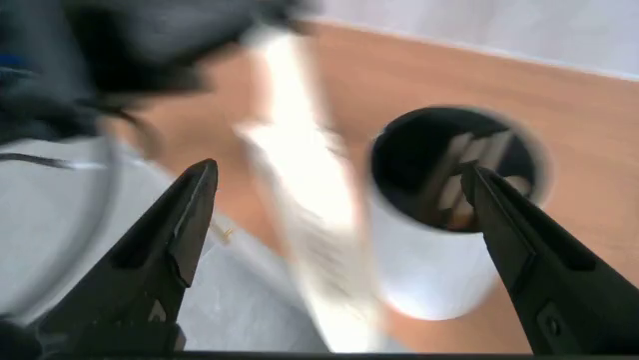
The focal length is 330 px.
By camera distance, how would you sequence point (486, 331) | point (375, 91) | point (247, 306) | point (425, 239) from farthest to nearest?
point (247, 306) > point (375, 91) > point (486, 331) > point (425, 239)

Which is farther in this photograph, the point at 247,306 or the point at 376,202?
the point at 247,306

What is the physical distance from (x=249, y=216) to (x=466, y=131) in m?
0.371

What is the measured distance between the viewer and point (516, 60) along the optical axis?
667mm

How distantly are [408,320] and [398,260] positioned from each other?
13.2 cm

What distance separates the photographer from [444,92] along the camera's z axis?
671mm

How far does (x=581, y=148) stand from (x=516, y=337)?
13.00 inches

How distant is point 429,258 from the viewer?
277 mm

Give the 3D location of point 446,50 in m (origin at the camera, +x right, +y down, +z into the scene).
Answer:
(0.291, -0.296, 0.740)

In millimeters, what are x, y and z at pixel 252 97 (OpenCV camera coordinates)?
(-163, -204, 801)

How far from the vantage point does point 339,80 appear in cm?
77.4

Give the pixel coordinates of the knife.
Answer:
(304, 200)

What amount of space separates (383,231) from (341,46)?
2.252ft

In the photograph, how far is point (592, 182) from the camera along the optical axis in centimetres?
46.9

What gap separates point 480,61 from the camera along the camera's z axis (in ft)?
2.260

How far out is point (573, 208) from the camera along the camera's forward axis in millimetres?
449

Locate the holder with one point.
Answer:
(450, 209)

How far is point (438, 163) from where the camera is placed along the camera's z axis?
294 mm

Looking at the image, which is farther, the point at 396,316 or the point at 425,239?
the point at 396,316
